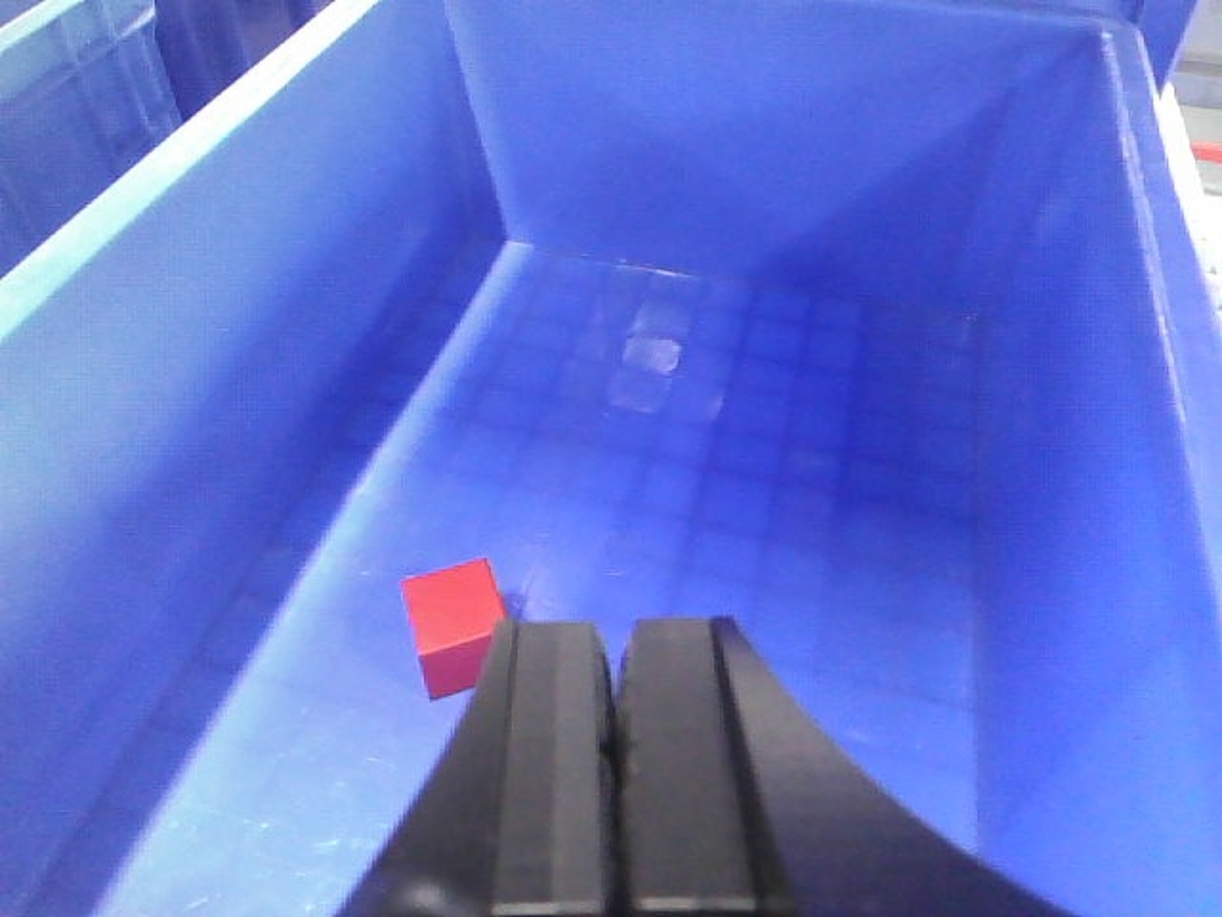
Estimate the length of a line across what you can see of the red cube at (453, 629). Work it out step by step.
Physical size ≈ 3.3 cm
Endpoints: (416, 639), (505, 616)
Size in the image = sqrt((505 - 416)^2 + (639 - 616)^2) = 92 px
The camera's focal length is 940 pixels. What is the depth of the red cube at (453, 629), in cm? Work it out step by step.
Distance from the camera = focal length * physical size / size in the image = 940 * 3.3 / 92 = 33.7 cm
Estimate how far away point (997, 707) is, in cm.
35.5
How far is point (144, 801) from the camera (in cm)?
34.1
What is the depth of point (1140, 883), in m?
0.223
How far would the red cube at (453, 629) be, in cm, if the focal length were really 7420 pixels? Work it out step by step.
Distance from the camera = focal length * physical size / size in the image = 7420 * 3.3 / 92 = 266.2 cm
